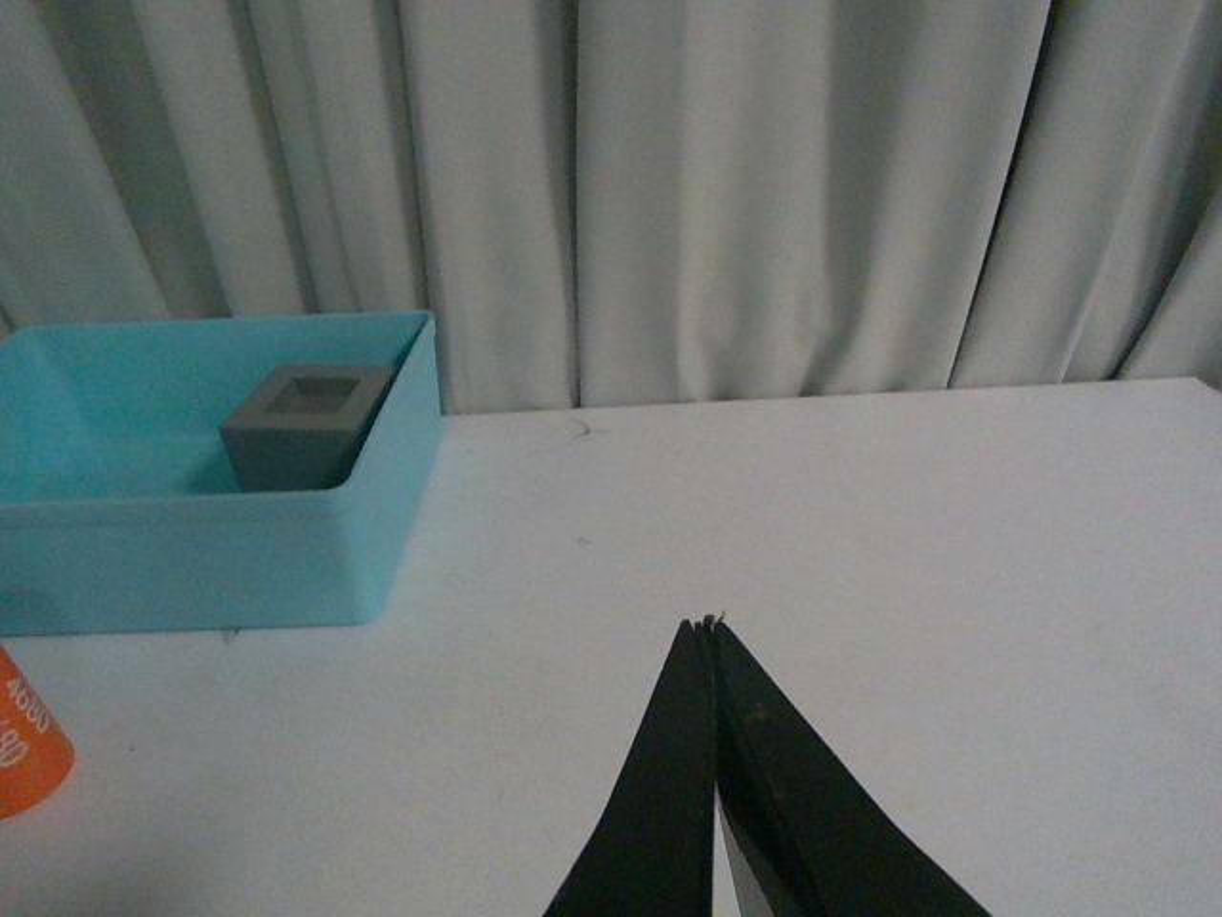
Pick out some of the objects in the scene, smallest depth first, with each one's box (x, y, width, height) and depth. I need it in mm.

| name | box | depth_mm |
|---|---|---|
| orange plastic bottle | [0, 648, 74, 170] | 347 |
| dark gray block | [220, 365, 175, 126] | 473 |
| gray curtain | [0, 0, 1222, 411] | 528 |

